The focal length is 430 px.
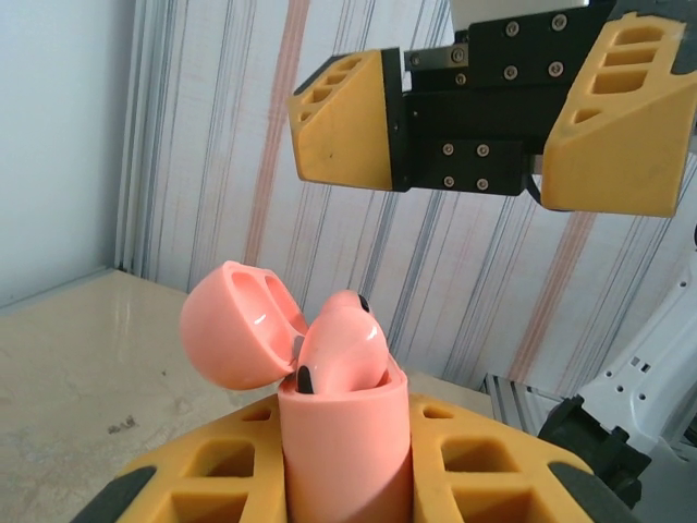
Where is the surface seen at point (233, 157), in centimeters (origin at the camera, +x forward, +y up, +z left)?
(76.5, 18.3, 19.9)

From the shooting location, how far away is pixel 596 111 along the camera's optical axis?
10.0cm

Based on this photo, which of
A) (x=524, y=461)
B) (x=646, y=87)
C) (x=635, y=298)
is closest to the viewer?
(x=524, y=461)

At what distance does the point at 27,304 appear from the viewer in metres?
0.62

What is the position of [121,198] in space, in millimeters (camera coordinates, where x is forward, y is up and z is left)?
(813, 115, 429)

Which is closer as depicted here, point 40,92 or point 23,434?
point 23,434

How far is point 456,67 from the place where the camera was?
0.590ft

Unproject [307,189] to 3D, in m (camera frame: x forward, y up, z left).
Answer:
(0.750, 0.123, 0.064)

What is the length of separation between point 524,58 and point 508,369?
68.8cm

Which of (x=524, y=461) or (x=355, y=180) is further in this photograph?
(x=355, y=180)

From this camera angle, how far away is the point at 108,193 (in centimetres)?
84.0

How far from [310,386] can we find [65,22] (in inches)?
31.97

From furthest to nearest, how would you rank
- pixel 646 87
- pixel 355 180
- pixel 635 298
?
pixel 635 298
pixel 355 180
pixel 646 87

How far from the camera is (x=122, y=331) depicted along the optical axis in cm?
61.7

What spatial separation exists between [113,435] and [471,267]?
22.14 inches

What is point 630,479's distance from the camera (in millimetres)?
379

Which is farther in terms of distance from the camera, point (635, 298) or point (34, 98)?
point (635, 298)

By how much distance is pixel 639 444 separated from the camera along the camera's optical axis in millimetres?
379

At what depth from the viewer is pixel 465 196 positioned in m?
0.69

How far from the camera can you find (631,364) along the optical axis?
0.40 metres

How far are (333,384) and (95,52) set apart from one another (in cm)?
85.2

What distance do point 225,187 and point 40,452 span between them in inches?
19.65

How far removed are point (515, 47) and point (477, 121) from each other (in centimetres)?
3.1
